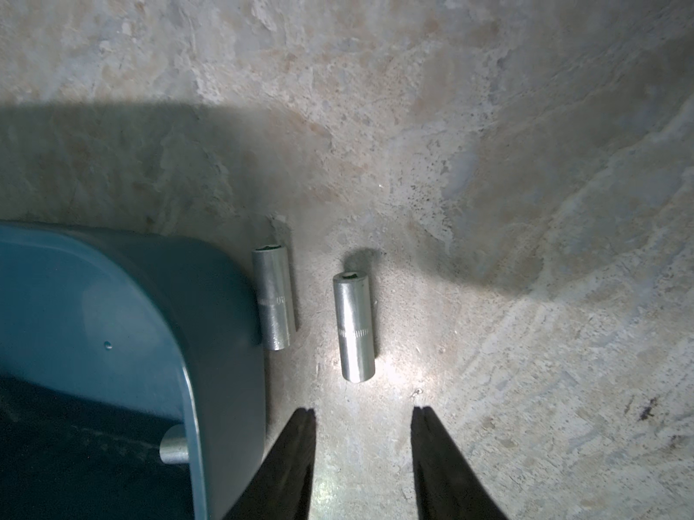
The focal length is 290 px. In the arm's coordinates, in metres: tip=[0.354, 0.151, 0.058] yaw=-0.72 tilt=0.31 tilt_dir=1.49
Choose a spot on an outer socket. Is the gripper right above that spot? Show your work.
Outer socket: pixel (352, 295)
Where the gripper would land: (374, 352)
Offset right in the picture ≈ -0.009 m
Offset up in the picture ≈ 0.027 m
Picture right, in the arm's axes = (cos(yaw), sin(yaw)) = (cos(-0.72), sin(-0.72)) = (0.752, -0.659)
Picture up, in the arm's axes = (-sin(yaw), cos(yaw)) = (0.659, 0.752)
Move = offset right · picture right + offset up · picture up = -0.009 · (0.752, -0.659) + 0.027 · (0.659, 0.752) = (0.011, 0.026) m
New position = tip + move = (0.354, 0.151) + (0.011, 0.026) = (0.365, 0.177) m
Length of the move = √(0.011² + 0.026²) = 0.028 m
Lined up (within 0.02 m)? 0.028 ≥ 0.02, so no
